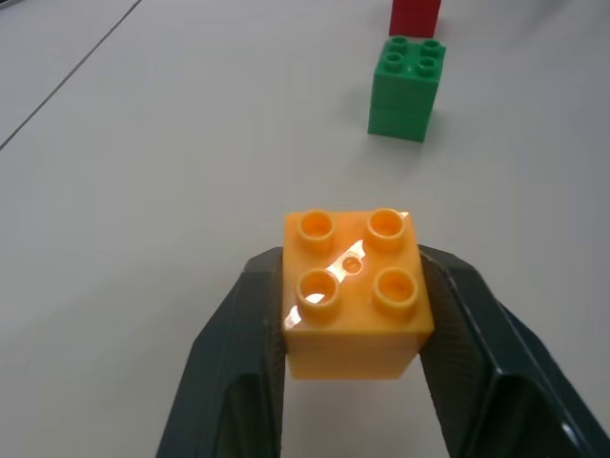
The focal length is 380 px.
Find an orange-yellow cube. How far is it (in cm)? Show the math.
Location: (356, 317)
Endpoints: (283, 293), (426, 293)
Apparent size = 426 - 283 = 143 px
True size ≈ 3.1 cm
Depth = focal length × true size / apparent size = 380 × 3.1 / 143 = 8.2 cm
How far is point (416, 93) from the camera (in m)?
0.18
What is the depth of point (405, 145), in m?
0.20
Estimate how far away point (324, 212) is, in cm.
9.0
